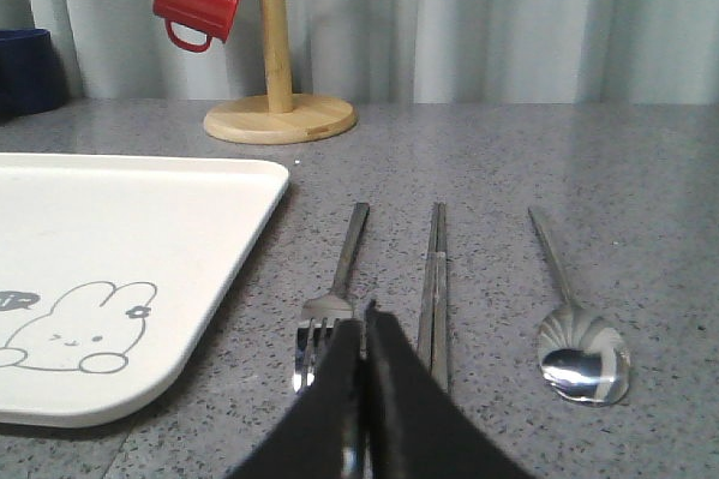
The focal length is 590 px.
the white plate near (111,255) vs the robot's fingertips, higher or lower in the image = higher
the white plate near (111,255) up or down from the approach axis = down
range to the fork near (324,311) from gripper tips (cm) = 15.0
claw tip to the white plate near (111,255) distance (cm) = 27.0
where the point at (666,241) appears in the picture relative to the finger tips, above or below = above
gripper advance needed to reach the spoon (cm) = 11.7
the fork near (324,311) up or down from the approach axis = down
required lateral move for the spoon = right
